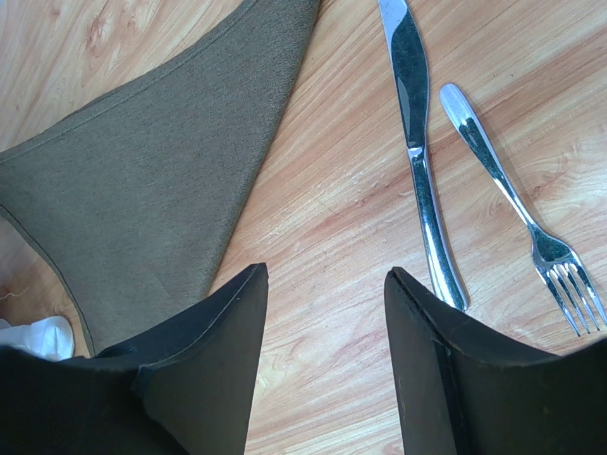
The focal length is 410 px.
- Camera-to-cloth @ 118,190 range?
- 43.7 cm.
- Where is the cloth @ 118,190 left-right relative to the gripper fingers, and how far?
- 22.3 cm left.
- Can you confirm the silver knife @ 404,46 lies to the right of the end effector? Return a boolean.
- True
